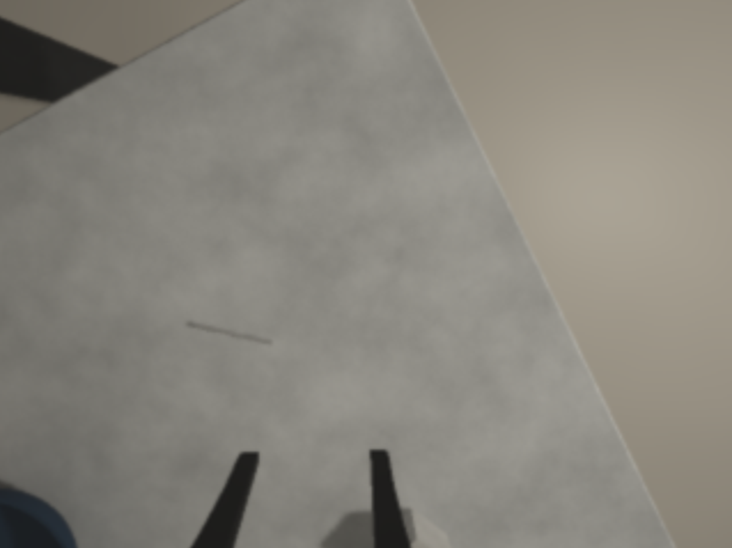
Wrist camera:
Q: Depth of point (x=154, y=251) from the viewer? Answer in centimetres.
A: Estimated at 33.3 centimetres.
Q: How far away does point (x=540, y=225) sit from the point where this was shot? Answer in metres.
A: About 1.082 metres.
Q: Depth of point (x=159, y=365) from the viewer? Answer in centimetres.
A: Close to 35.1 centimetres.
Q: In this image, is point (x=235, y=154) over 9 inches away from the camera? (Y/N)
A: Y
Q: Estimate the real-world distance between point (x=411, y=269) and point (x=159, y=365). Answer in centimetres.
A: I'd say 18.6 centimetres.
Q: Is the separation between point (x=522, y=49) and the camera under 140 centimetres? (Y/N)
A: Y
